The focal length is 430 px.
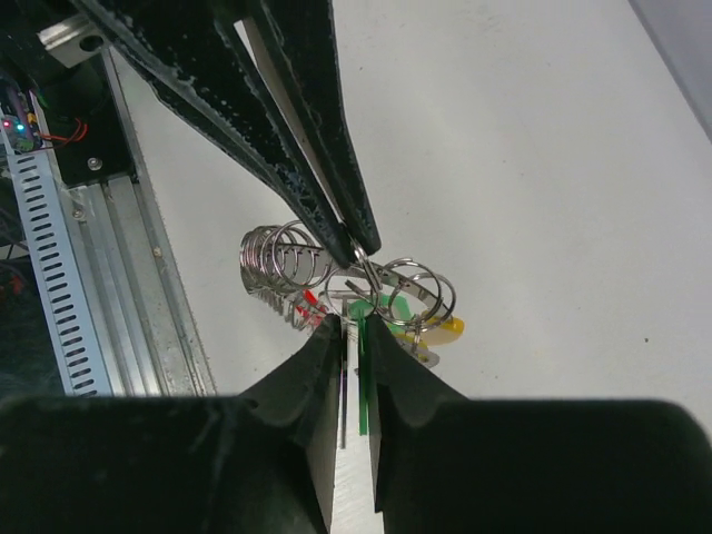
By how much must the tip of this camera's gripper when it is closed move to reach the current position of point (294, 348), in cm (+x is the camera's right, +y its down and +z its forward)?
(-6.3, 6.2, 28.8)

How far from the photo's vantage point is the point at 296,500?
0.064 metres

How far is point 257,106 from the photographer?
3.44 inches

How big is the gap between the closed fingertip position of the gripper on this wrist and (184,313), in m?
0.331

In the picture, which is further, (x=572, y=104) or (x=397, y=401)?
(x=572, y=104)

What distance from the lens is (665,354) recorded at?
1.628 feet

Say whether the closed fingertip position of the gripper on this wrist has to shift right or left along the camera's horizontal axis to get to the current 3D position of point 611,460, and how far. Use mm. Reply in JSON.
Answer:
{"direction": "right", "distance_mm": 20}

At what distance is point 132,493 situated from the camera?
0.030 m

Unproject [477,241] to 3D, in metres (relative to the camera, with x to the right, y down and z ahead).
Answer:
(0.138, -0.032, 0.496)

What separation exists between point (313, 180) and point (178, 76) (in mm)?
36

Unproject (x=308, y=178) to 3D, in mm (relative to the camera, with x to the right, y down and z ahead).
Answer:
(-11, -21, 101)

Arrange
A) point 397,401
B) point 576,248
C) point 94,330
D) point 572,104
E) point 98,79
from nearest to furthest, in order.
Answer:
point 397,401, point 94,330, point 98,79, point 576,248, point 572,104

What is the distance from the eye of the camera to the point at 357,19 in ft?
1.798

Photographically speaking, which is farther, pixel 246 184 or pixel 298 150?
pixel 246 184

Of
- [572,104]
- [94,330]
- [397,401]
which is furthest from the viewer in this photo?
[572,104]

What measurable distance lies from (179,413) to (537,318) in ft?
1.646

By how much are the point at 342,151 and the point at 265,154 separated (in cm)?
1.8

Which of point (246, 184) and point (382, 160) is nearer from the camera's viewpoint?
point (246, 184)

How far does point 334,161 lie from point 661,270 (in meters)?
0.566

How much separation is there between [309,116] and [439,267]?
1.321 feet

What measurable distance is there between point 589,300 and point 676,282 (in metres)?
0.125

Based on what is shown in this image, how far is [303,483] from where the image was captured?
6.0 cm

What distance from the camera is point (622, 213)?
535mm

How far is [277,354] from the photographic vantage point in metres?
0.433

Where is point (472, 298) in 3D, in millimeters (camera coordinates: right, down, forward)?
(126, 32, 478)

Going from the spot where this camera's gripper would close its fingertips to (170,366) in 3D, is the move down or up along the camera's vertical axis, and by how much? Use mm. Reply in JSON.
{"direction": "down", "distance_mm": 76}

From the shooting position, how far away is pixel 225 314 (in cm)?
43.5
